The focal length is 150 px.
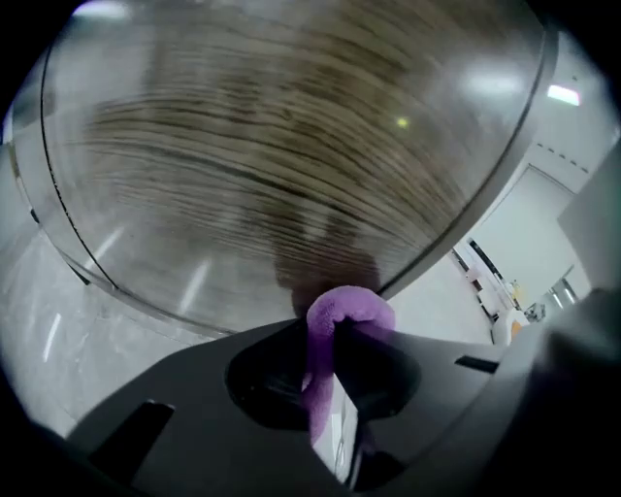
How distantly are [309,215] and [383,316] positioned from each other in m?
0.085

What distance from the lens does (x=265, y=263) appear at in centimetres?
8.9

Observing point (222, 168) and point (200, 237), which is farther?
point (200, 237)

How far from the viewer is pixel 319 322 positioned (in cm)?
8.9

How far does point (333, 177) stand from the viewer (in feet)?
0.219

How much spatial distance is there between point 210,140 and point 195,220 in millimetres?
42

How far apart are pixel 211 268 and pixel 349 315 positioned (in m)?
0.100

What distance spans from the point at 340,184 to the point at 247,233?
52 mm

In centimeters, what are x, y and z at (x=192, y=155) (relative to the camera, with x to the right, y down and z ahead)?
(-4.9, -3.7, 4.4)

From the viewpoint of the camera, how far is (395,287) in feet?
0.340

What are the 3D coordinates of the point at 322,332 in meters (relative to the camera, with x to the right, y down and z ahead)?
(0.006, 0.056, 0.088)

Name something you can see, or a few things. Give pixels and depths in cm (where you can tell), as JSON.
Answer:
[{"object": "wood-grain cabinet door", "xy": [291, 145]}, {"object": "purple cloth", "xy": [354, 303], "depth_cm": 8.8}]

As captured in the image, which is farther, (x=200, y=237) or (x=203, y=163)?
(x=200, y=237)

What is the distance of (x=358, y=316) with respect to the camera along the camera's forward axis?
87 millimetres

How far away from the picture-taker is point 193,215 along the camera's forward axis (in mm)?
62

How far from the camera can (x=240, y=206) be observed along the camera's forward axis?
66 millimetres

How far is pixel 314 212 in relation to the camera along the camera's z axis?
0.066 m
